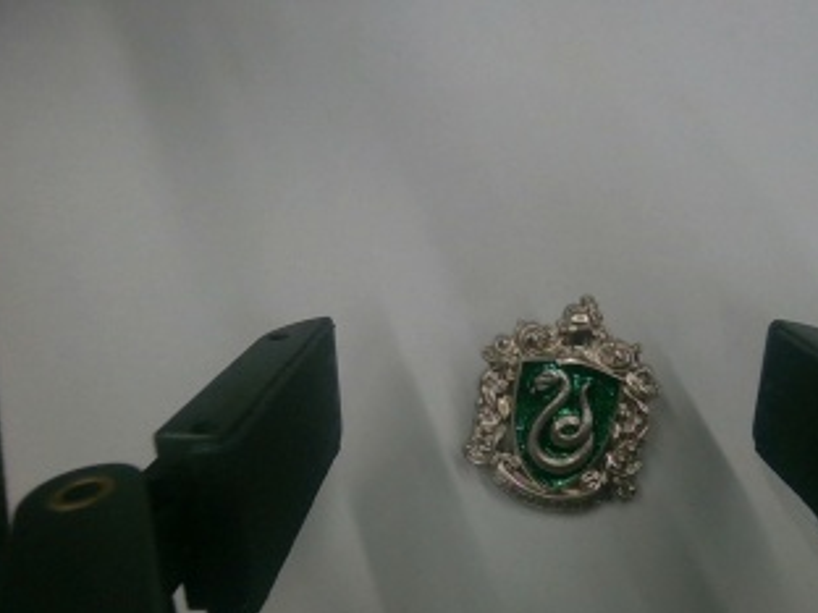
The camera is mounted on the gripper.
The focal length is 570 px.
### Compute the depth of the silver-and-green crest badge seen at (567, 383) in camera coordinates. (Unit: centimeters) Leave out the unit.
10.5

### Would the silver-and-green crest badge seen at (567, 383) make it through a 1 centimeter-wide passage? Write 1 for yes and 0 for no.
0

